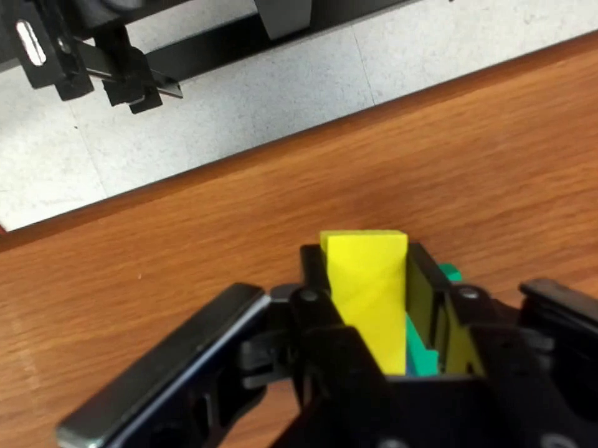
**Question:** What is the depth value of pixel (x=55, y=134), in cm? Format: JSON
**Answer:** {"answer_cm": 98.4}

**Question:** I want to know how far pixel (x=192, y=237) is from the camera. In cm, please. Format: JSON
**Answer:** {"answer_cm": 23.3}

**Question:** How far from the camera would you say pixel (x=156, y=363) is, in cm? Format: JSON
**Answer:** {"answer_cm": 9.7}

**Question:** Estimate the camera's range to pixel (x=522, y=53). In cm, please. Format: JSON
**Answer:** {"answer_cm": 95.6}

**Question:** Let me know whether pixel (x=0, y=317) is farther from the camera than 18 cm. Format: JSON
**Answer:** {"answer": true}

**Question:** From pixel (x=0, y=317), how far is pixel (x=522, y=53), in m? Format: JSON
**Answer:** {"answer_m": 1.029}

